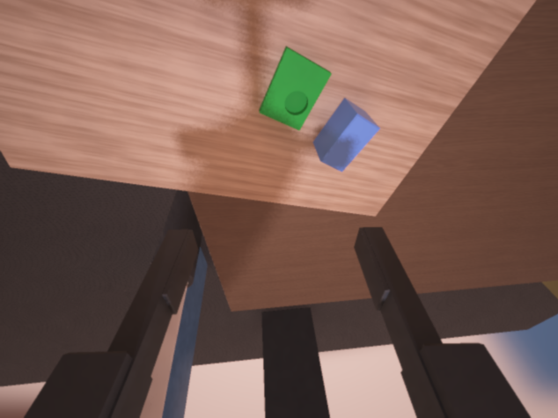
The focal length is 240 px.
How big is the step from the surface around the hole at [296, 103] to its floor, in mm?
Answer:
8
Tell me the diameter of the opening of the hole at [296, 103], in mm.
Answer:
27
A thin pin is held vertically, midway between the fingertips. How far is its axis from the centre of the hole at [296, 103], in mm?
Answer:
38
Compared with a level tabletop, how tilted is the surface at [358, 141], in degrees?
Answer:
0
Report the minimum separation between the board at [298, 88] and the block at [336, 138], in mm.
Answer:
28
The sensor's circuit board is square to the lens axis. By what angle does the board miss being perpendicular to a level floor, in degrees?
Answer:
46
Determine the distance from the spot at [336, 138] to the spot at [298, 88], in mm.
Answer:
69
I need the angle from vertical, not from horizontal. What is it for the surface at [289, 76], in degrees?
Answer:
90
